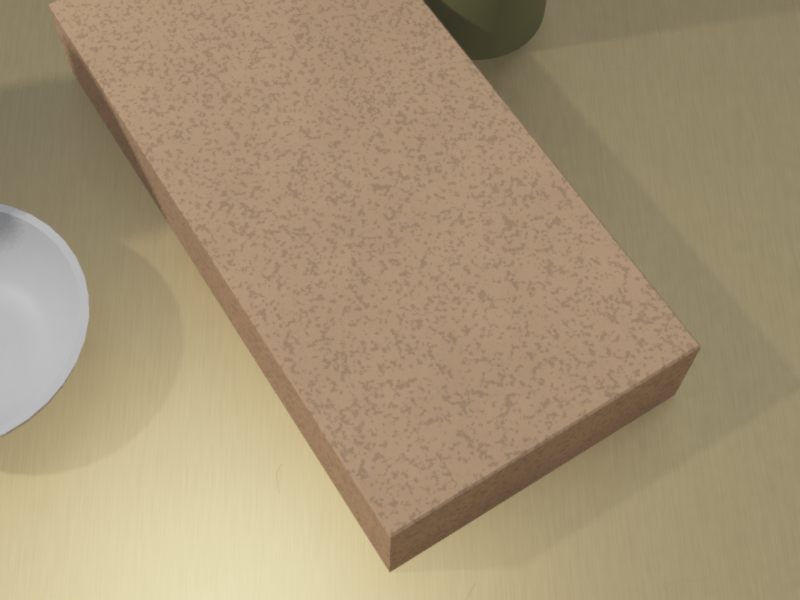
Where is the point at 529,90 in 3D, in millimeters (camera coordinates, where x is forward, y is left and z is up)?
(524, -53, 85)

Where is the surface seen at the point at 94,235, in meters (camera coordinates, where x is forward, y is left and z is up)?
(0.491, 0.117, 0.025)

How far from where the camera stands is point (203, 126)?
1.512 ft

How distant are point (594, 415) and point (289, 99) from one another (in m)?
0.159

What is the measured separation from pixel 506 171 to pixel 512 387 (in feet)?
0.271

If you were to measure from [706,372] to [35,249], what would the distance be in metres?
0.248

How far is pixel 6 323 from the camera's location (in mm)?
470

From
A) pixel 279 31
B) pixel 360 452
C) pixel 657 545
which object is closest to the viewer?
pixel 360 452

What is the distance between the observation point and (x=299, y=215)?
445 millimetres

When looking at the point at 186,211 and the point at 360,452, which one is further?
the point at 186,211

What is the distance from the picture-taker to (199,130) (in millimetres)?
460

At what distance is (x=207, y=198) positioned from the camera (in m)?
0.448

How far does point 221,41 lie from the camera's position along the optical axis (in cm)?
47.8

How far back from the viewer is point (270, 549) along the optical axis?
0.438 meters

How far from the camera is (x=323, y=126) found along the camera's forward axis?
46.2 cm

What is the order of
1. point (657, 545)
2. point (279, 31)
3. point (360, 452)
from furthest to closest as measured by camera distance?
point (279, 31) → point (657, 545) → point (360, 452)

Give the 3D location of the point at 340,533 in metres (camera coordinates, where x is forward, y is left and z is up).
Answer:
(0.441, 0.020, -0.080)

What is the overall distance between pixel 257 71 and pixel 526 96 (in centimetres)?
11.5

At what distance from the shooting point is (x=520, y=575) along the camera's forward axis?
0.435 meters

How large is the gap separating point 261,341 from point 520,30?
181 millimetres

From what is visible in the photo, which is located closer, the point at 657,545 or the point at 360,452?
the point at 360,452

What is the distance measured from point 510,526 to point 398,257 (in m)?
0.101

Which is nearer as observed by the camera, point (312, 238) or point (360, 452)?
point (360, 452)
